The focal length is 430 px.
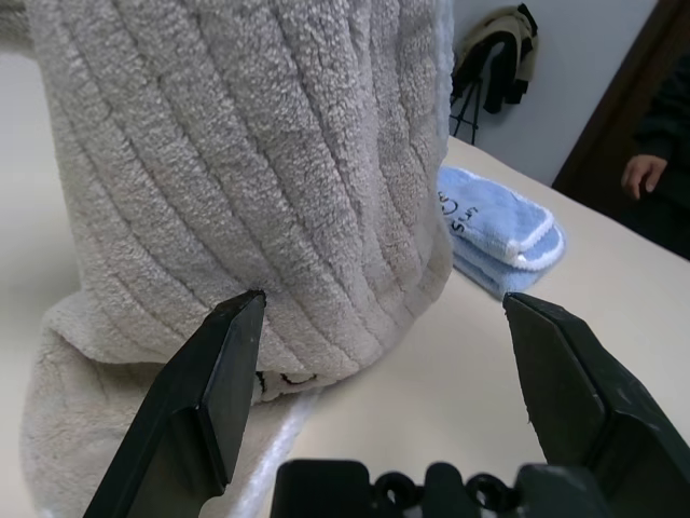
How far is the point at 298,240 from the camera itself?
0.13m

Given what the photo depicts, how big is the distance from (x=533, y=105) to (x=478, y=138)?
232mm

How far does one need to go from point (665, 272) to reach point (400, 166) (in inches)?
20.19

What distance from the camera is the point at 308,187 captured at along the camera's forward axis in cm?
12.0

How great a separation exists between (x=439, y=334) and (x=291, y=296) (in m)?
0.17

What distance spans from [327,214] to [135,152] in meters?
0.05

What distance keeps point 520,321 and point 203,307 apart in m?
0.10

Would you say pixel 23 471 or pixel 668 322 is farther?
pixel 668 322

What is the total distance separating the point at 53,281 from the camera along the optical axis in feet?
0.77

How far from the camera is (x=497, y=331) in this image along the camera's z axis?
31.0 cm

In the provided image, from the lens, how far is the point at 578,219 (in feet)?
1.87

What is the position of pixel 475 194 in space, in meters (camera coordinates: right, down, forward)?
(0.127, -0.068, 0.410)

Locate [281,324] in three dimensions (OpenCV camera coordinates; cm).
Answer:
(-2.2, 2.1, 15.3)

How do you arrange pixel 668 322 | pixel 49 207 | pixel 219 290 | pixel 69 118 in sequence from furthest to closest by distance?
1. pixel 668 322
2. pixel 49 207
3. pixel 219 290
4. pixel 69 118

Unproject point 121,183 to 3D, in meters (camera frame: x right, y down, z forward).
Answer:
(-0.060, -0.022, 0.113)

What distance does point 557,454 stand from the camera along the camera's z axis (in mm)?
87

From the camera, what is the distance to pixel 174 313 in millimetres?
141

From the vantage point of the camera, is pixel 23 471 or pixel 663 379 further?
pixel 663 379

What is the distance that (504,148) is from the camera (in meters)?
1.73

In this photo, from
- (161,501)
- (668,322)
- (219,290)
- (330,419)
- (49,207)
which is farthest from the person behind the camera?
(668,322)

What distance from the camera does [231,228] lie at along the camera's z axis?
124mm

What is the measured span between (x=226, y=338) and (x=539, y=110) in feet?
6.01

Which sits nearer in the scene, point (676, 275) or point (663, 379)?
point (663, 379)
